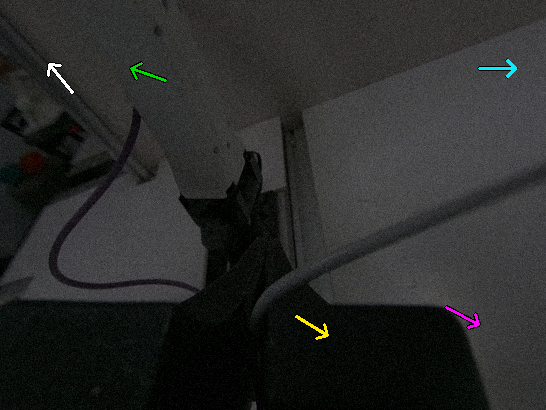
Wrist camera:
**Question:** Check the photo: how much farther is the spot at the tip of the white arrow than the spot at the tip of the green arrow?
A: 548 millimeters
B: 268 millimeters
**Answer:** B: 268 millimeters

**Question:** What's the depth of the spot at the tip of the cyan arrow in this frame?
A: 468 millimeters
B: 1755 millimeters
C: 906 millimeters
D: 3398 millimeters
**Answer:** A: 468 millimeters

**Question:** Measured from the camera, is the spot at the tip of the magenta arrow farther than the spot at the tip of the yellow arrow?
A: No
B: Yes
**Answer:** B: Yes

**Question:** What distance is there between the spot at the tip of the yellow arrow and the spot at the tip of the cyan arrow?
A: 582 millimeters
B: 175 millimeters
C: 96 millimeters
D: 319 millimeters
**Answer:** A: 582 millimeters

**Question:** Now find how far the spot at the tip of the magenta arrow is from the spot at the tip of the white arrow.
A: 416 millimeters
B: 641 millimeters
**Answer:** B: 641 millimeters

